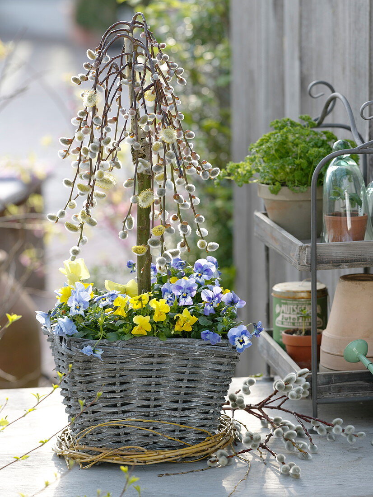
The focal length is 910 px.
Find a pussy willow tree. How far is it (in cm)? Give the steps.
Position in the image: (146, 147)
Opposite edges: (118, 22), (148, 291)
Size in pixels = sqrt((148 - 118)^2 + (291 - 22)^2) = 271 px
Actual size ≈ 40.3 cm
Depth = focal length * actual size / size in pixels = 910 * 40.3 / 271 = 135.3 cm
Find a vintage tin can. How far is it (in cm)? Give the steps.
Position in the image: (294, 306)
Opposite edges: (273, 321), (326, 288)
Size in pixels = sqrt((326 - 273)^2 + (321 - 288)^2) = 62 px
Actual size ≈ 11.0 cm
Depth = focal length * actual size / size in pixels = 910 * 11.0 / 62 = 161.5 cm
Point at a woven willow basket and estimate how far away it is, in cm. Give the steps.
Position in the image: (145, 387)
Opposite edges: (62, 387), (227, 387)
Size in pixels = 227 - 62 = 165 px
Actual size ≈ 24.3 cm
Depth = focal length * actual size / size in pixels = 910 * 24.3 / 165 = 134.0 cm
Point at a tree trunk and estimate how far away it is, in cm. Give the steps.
Position in the image: (140, 187)
Opposite edges: (127, 38), (146, 291)
Size in pixels = sqrt((146 - 127)^2 + (291 - 38)^2) = 254 px
Actual size ≈ 39.0 cm
Depth = focal length * actual size / size in pixels = 910 * 39.0 / 254 = 139.7 cm
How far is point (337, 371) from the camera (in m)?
1.500
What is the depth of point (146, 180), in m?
1.399
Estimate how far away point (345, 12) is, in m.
1.793
